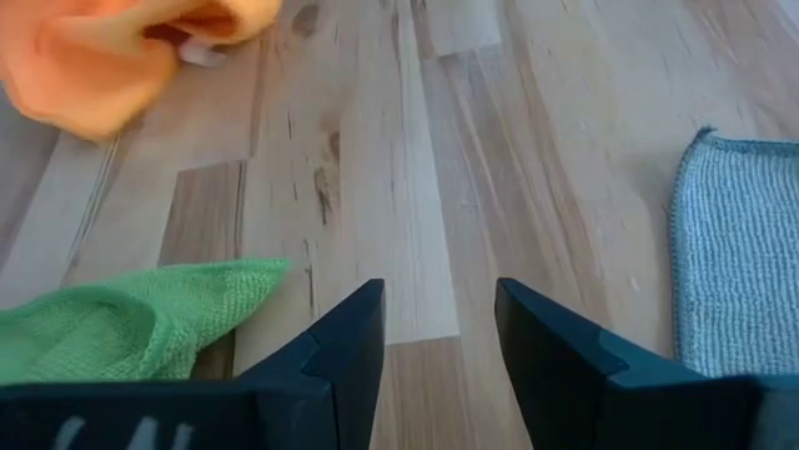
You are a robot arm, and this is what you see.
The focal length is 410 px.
**Does the orange towel at 88,70 lie on the left-hand or right-hand side of the gripper?**
left

**Which ways, and how much each, should the gripper shift so its fingertips land on the lime green towel at 120,329? Give it in centimeters.**
11.6 to the left; 3.2 down; 3.0 forward

**how far till the fingertips are even with the orange towel at 88,70
Give it in centimeters. Number only.**
14.0

